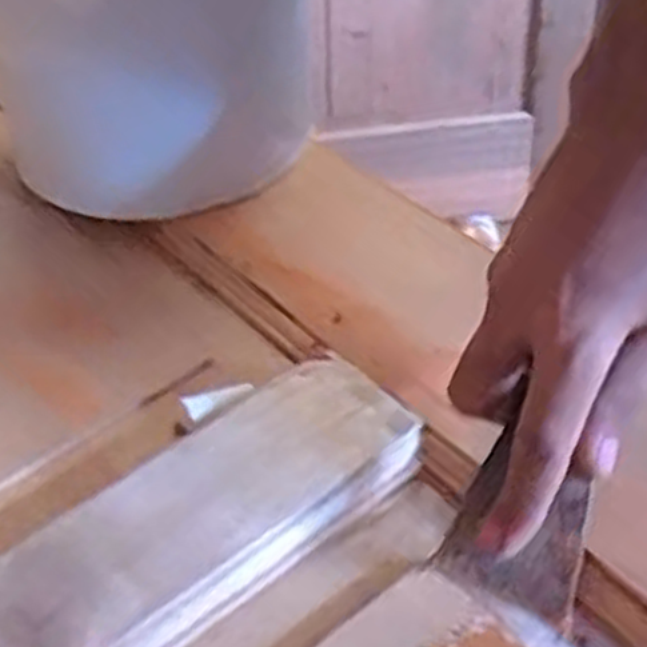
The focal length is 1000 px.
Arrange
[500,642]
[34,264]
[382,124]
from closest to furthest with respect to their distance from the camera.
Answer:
1. [500,642]
2. [34,264]
3. [382,124]

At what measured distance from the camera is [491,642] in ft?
1.158

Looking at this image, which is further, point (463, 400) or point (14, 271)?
point (14, 271)

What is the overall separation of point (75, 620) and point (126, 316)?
170 mm

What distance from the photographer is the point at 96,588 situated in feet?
1.186

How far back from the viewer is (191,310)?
0.478 meters

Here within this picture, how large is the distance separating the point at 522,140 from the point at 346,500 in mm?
1537

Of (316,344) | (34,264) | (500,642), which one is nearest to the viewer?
(500,642)

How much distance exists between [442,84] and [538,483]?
1.450 m

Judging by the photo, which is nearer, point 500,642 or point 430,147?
point 500,642

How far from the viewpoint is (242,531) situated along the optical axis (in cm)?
37.7

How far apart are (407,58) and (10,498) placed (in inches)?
54.17

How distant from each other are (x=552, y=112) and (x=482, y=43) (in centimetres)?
18.2

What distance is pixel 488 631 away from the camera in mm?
356

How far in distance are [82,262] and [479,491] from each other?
0.243 meters

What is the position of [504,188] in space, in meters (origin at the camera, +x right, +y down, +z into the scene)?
(0.335, -0.251, 1.860)

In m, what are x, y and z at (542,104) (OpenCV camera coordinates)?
(0.390, -0.391, 1.781)

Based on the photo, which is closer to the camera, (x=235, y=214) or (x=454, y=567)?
(x=454, y=567)

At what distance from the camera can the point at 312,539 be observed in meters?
0.387

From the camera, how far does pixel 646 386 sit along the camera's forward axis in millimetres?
359

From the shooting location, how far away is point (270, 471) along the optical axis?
39.6 centimetres

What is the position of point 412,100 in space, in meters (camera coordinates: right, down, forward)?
(0.153, -0.382, 1.696)

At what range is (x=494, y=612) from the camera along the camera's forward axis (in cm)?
36.0
